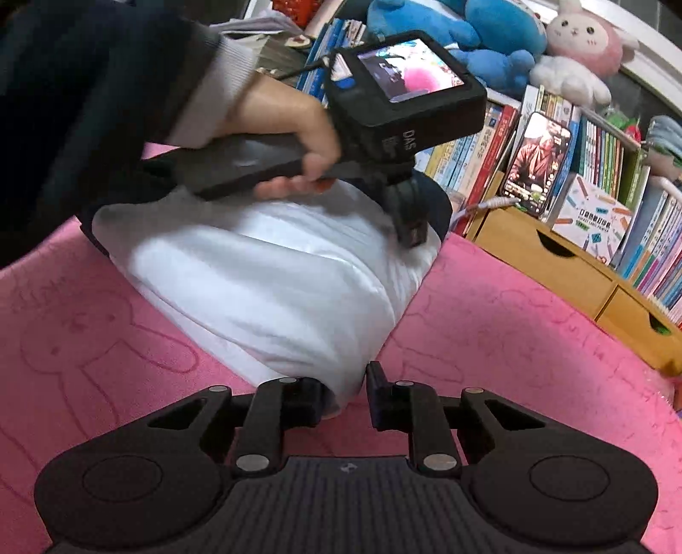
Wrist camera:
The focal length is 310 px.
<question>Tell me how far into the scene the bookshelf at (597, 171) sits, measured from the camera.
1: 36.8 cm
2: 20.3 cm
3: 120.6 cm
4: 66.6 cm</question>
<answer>1</answer>
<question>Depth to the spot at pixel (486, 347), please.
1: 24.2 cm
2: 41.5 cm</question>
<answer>1</answer>
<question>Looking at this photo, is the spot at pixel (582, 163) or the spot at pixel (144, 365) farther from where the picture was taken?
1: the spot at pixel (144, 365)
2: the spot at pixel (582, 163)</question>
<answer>2</answer>
